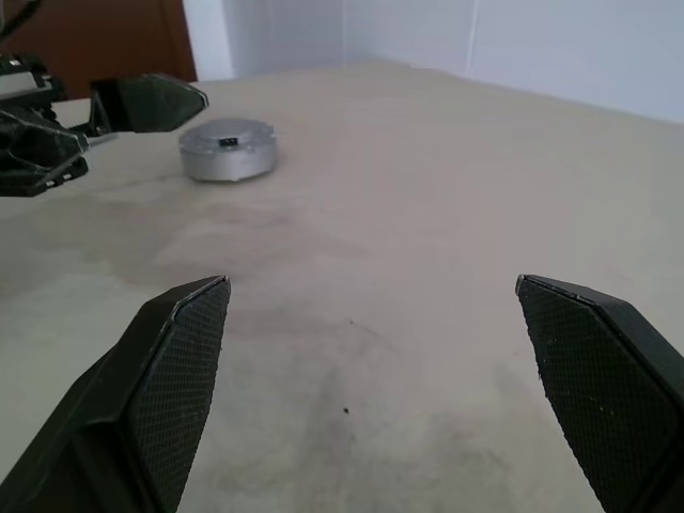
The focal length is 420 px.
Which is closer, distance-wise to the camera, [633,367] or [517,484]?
[633,367]

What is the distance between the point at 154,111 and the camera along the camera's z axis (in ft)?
0.713

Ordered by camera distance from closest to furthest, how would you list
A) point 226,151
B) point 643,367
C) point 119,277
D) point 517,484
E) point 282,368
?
point 643,367 < point 517,484 < point 282,368 < point 119,277 < point 226,151

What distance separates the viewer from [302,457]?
6.26 inches

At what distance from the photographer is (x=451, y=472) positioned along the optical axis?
0.152 metres

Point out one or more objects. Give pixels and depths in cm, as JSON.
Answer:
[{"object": "lid", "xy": [228, 144], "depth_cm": 37.2}]

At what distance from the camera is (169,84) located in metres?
0.213

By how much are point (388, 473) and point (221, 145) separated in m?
0.306

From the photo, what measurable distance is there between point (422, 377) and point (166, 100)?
0.185m

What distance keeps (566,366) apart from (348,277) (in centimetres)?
17.1

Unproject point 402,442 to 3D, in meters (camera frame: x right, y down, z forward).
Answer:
(0.026, 0.072, 0.162)

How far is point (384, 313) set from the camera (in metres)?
0.219

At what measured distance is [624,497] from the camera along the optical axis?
0.066 m

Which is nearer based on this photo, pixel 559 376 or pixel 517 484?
pixel 559 376

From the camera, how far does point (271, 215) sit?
1.052 feet

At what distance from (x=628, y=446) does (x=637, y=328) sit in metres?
0.019

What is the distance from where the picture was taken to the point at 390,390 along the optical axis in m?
0.182

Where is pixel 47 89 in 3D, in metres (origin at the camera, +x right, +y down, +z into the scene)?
(-0.139, -0.081, 0.201)
